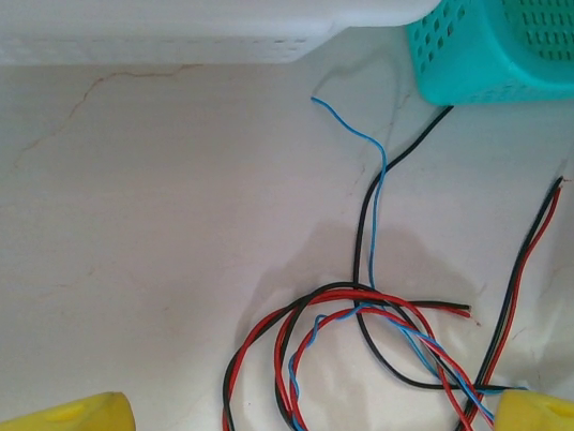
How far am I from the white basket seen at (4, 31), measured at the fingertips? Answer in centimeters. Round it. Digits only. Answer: 14
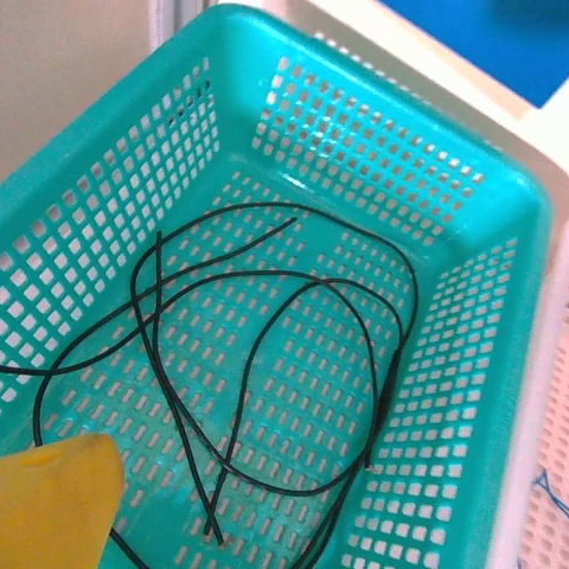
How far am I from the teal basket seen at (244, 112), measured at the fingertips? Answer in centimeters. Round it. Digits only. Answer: 31
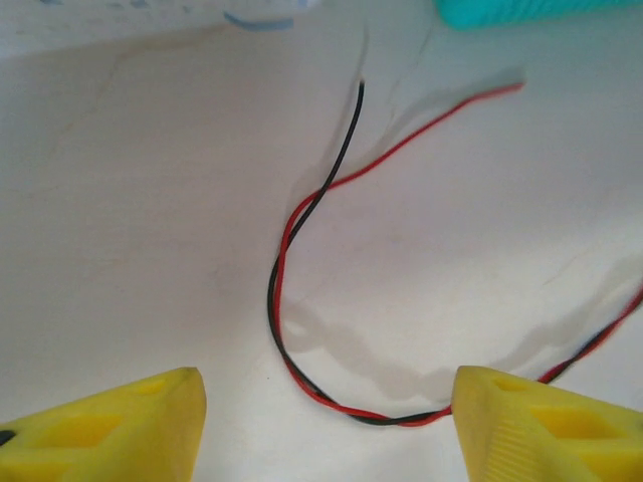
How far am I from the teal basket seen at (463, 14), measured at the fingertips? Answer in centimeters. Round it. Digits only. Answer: 23
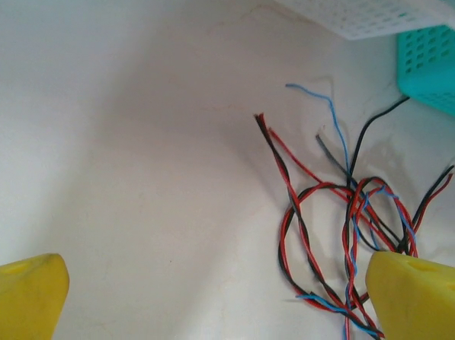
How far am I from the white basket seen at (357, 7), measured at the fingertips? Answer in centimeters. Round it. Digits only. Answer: 24
